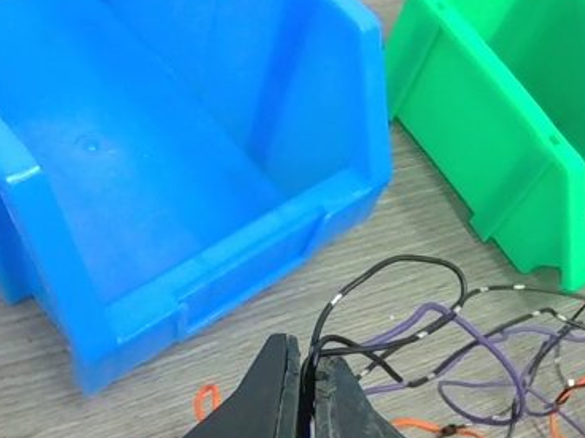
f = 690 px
- Let me know the depth of the spot at (x=460, y=319).
- The spot at (x=460, y=319) sits 12.7 in from the camera.
- Let me know the depth of the spot at (x=240, y=248).
- The spot at (x=240, y=248) sits 10.3 in from the camera.
- Let me know the depth of the spot at (x=107, y=29).
- The spot at (x=107, y=29) sits 15.2 in from the camera.
- Let me know the depth of the spot at (x=261, y=119).
- The spot at (x=261, y=119) sits 13.2 in from the camera.
